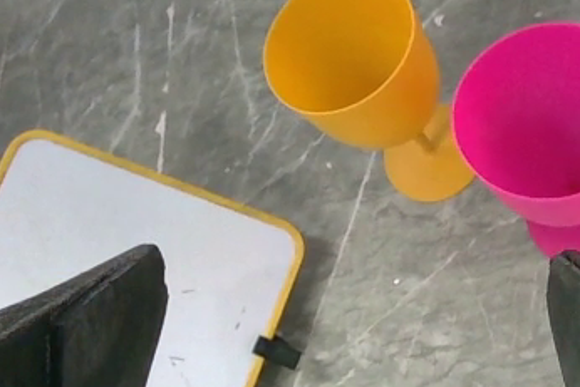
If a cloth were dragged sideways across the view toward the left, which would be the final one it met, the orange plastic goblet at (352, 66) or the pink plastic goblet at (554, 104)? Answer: the orange plastic goblet
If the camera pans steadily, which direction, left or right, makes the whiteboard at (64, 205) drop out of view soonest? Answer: right
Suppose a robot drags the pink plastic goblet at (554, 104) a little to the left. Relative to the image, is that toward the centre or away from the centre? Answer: toward the centre
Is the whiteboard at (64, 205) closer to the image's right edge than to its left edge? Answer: no
